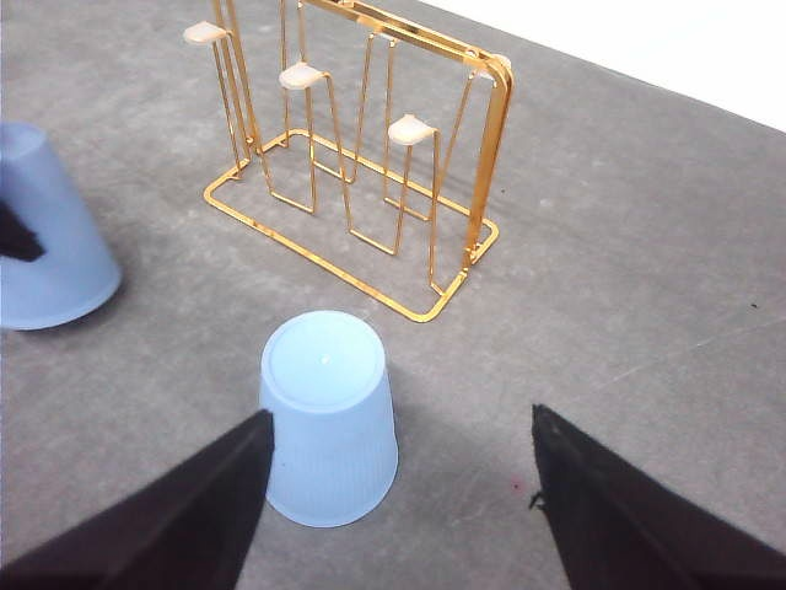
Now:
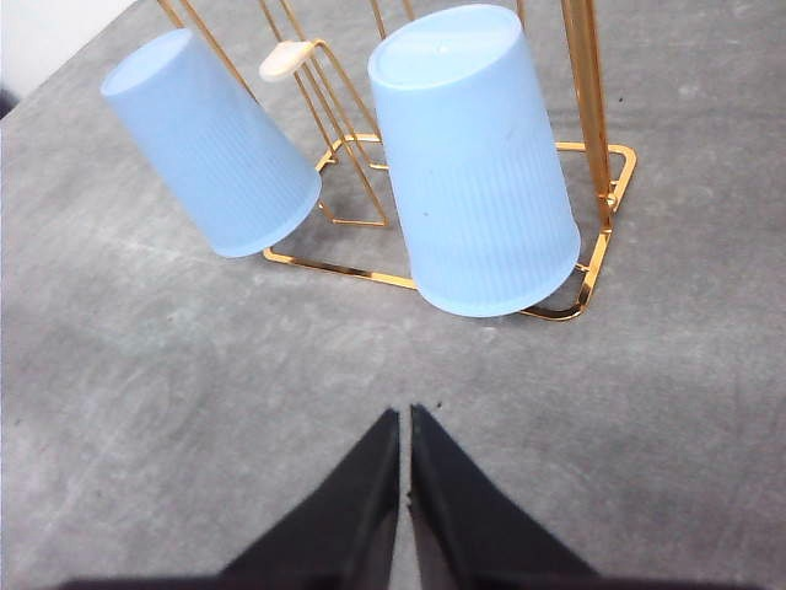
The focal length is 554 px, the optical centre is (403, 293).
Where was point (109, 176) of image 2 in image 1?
[67, 69]
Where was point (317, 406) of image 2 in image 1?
[219, 324]
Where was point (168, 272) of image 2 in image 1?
[110, 177]
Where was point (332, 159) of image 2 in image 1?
[283, 142]
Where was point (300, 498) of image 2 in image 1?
[188, 383]
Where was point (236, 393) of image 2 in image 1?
[152, 295]
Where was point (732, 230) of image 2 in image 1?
[536, 301]
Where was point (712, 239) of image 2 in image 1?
[523, 302]
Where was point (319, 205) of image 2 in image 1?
[263, 174]
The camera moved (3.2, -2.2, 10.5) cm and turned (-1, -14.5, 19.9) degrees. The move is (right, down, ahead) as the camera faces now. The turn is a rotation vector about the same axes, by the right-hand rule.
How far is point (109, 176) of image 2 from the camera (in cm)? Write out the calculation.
Match in image 1: (67, 69)
Lens distortion: small
With the camera's turn undone = (67, 69) rotated by (1, 14.5, -19.9) degrees = (184, 176)
Parallax in x = 184 - 109 = 75 px
Pixels from centre = 184 - 403 = -219 px
Depth = (focal length * move right - pixels from centre * move ahead) / parallax = (554 * 3.2 - (-219) * 10.5) / 75 = (1772.8 - (-2299.5)) / 75 = 4072.3 / 75 = 54.3 cm
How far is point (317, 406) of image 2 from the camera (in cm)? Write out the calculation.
Match in image 1: (219, 324)
Lens distortion: small
With the camera's turn undone = (219, 324) rotated by (1, 14.5, -19.9) degrees = (382, 348)
Parallax in x = 382 - 317 = 65 px
Pixels from centre = 382 - 403 = -21 px
Depth = (focal length * move right - pixels from centre * move ahead) / parallax = (554 * 3.2 - (-21) * 10.5) / 65 = (1772.8 - (-220.5)) / 65 = 1993.3 / 65 = 30.7 cm
